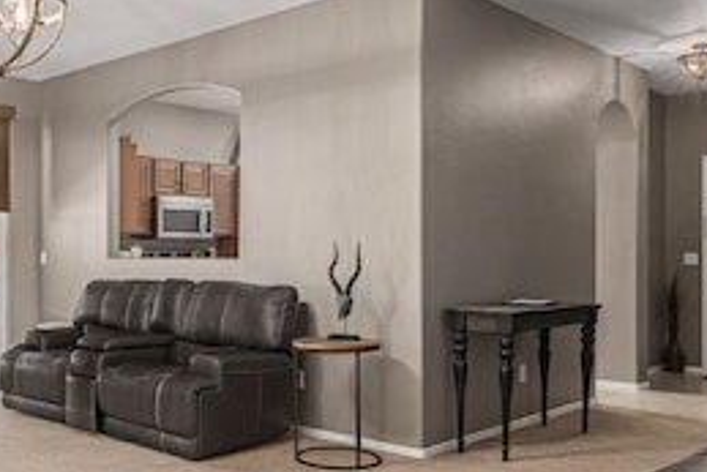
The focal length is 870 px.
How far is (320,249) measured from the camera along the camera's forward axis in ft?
17.6

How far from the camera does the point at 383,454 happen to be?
192 inches

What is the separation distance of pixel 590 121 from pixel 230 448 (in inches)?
145

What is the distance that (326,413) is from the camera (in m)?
5.25

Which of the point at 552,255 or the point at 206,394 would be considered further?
the point at 552,255

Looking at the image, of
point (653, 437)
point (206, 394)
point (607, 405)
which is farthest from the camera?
point (607, 405)

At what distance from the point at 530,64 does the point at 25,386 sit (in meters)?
3.90

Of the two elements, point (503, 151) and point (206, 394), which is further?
point (503, 151)

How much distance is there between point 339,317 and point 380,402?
0.53 m

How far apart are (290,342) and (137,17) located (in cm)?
232

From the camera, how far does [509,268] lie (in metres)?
5.68

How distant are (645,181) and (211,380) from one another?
4591 mm

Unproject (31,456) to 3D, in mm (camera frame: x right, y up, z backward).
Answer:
(-1706, -1179, -4345)

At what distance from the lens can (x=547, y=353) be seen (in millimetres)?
5776

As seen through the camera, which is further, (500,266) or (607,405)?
(607,405)

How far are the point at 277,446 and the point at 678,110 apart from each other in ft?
18.2

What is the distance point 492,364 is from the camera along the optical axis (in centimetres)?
548

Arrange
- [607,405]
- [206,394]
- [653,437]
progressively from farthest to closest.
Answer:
[607,405]
[653,437]
[206,394]

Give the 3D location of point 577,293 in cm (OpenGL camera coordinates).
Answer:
(149, -41, -645)

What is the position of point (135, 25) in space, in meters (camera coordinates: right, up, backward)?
(-1.48, 1.42, -5.73)

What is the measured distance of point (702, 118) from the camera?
8.65 m

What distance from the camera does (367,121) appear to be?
5.18 m

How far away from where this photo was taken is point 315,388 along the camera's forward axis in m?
5.31
